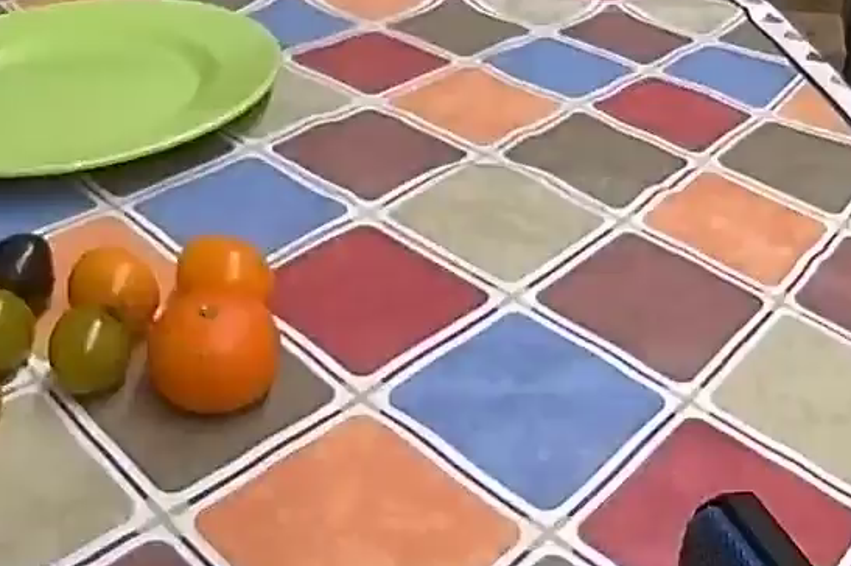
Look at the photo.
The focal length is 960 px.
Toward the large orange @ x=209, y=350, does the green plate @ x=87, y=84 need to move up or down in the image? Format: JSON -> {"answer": "down"}
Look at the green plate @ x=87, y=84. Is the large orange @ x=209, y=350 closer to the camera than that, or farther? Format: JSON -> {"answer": "closer"}
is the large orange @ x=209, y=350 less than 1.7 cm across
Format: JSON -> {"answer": false}
